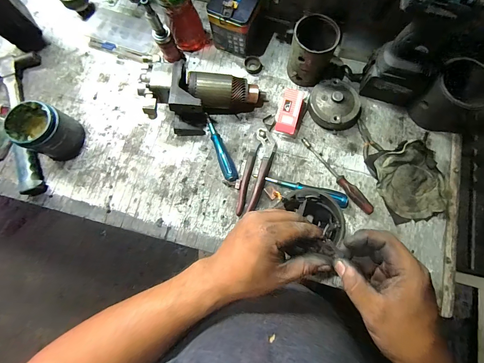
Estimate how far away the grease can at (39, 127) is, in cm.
55.3
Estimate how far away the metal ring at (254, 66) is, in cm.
65.3
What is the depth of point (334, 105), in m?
0.576
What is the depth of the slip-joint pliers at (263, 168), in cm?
57.6
